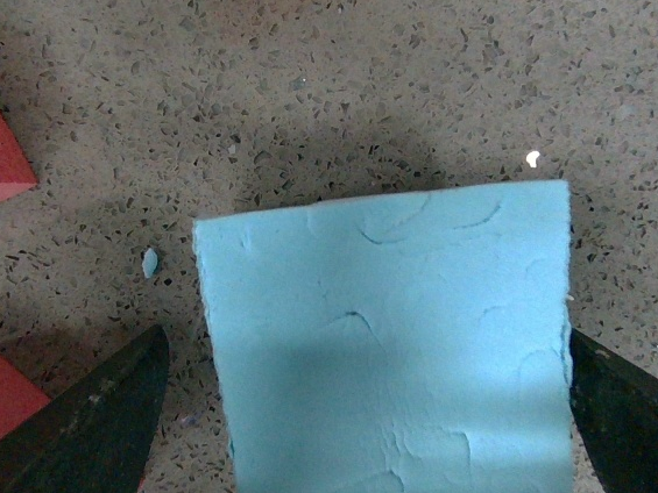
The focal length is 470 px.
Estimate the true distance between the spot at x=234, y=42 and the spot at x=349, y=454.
10 cm
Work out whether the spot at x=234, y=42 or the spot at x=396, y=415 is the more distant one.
the spot at x=234, y=42
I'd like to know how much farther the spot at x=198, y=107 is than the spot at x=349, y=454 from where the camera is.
5 cm
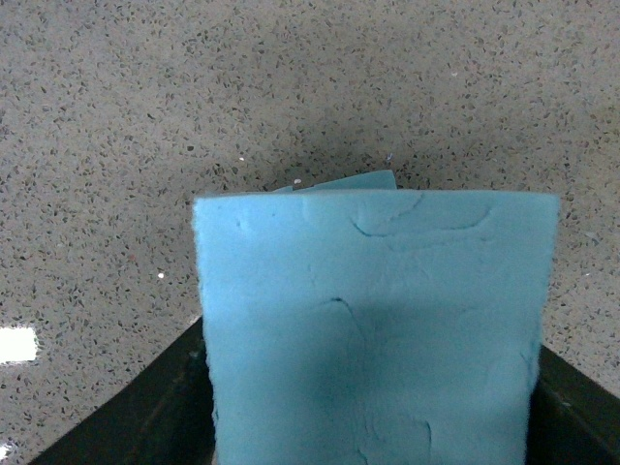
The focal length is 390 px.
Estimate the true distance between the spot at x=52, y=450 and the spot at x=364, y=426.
5 cm
